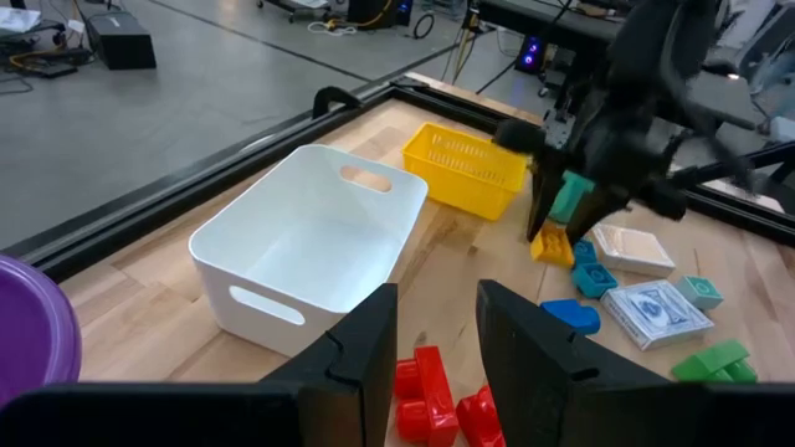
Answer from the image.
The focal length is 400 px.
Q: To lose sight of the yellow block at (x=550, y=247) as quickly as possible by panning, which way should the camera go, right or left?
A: left
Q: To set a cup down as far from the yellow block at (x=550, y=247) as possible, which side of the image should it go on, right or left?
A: left
